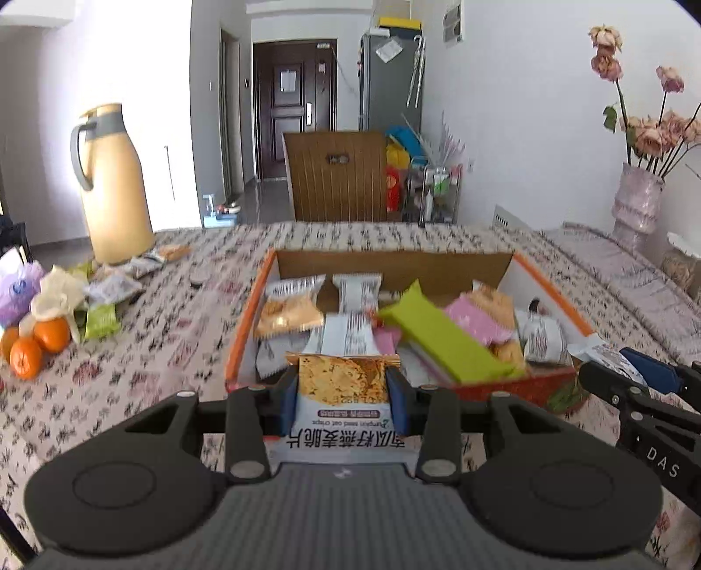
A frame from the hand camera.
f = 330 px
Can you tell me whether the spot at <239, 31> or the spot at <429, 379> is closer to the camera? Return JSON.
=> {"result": "spot at <429, 379>"}
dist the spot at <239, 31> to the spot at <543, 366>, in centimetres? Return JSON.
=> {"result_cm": 446.4}
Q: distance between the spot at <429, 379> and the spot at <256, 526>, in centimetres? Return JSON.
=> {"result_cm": 24.5}
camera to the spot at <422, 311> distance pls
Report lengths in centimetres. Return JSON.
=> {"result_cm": 28.9}
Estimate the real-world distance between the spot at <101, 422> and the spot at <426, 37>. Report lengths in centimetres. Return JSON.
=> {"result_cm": 321.5}
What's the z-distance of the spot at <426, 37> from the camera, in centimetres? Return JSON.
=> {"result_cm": 216.7}
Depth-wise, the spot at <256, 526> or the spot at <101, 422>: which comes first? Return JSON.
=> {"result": "spot at <256, 526>"}
